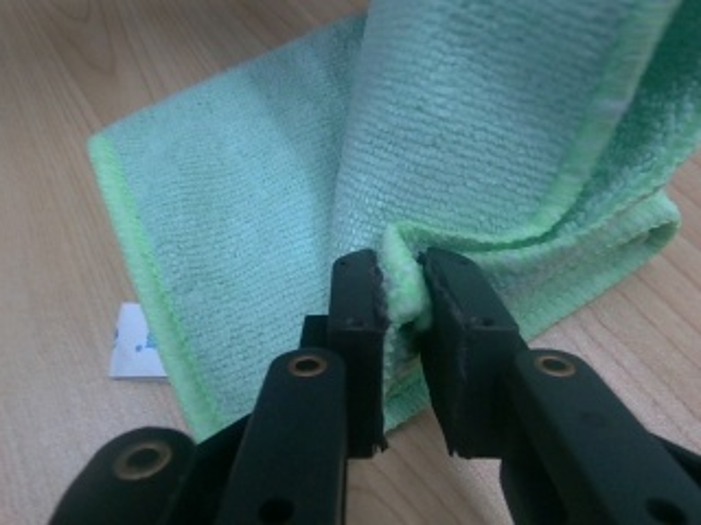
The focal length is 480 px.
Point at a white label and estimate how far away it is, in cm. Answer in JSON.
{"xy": [134, 340], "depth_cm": 13.1}
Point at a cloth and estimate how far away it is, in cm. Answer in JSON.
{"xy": [465, 141], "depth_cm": 9.7}
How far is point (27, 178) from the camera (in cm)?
16.4
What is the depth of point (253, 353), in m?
0.106
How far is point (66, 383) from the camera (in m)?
0.128
